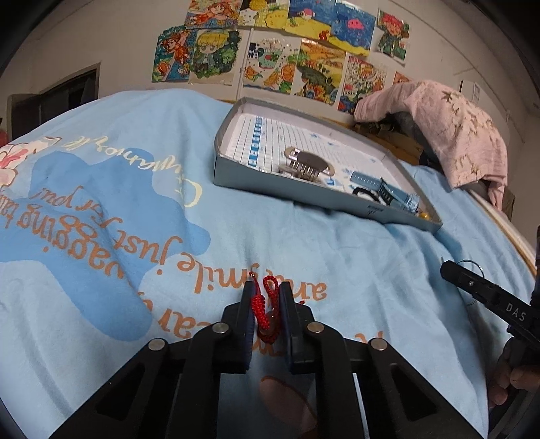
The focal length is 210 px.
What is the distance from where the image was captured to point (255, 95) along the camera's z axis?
93.8cm

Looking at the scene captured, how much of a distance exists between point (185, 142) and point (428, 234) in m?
0.339

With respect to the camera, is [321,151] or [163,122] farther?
[321,151]

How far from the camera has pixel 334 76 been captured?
850 mm

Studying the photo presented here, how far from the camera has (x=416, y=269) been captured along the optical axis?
172mm

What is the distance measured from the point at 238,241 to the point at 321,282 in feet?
0.215

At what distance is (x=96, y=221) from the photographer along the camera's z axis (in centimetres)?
10.7

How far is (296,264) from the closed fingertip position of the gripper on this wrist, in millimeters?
29

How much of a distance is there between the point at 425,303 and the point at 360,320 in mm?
80

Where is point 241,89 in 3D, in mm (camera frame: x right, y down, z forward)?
(-137, -786, 915)

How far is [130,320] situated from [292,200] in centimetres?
18.3

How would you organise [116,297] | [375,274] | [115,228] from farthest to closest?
[375,274], [115,228], [116,297]

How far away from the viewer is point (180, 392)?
4.3 cm

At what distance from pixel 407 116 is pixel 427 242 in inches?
24.31

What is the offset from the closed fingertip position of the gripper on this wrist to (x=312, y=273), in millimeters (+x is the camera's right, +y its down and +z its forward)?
(31, -9, 9)

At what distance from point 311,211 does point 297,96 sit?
1.038m

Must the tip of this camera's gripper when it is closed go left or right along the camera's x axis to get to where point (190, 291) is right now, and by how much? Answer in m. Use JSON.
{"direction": "left", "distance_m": 0.044}

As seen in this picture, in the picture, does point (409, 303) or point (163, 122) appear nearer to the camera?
point (409, 303)

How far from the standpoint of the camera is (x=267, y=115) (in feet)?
1.173

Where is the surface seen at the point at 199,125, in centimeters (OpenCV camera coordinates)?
(-9.1, -14.9, 24.4)

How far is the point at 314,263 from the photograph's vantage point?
148 millimetres

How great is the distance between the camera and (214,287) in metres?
0.116

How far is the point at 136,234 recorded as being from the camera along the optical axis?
12.7 cm

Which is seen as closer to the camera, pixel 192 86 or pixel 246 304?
pixel 246 304

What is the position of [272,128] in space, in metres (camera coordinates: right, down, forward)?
(0.009, -0.182, 0.322)

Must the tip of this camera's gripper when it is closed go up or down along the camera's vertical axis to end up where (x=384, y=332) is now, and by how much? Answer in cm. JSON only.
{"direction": "down", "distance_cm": 2.9}

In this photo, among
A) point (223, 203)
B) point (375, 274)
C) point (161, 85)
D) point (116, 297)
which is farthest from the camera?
point (161, 85)
